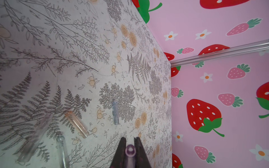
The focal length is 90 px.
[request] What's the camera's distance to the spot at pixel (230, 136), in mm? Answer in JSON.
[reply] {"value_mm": 471}
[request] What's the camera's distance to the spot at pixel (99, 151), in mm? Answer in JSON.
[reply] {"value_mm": 169}
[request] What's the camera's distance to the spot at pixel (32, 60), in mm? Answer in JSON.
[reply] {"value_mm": 107}
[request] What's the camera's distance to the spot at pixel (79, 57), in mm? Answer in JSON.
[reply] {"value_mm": 150}
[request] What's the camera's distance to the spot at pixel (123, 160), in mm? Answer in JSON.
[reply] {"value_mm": 64}
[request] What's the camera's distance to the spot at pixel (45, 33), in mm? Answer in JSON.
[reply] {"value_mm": 118}
